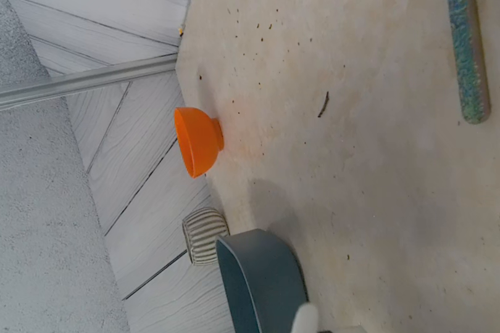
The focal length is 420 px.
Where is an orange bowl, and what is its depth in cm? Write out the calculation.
Position in the image: (201, 138)
Endpoints: (194, 108), (207, 169)
Span in the image = √((207 - 194)² + (169 - 108)²) = 62 px
Physical span ≈ 9.0 cm
Distance = focal length × physical span / span in the image = 420 × 9.0 / 62 = 61.0 cm
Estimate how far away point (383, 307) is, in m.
0.328
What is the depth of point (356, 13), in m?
0.267
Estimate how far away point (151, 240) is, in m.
0.818
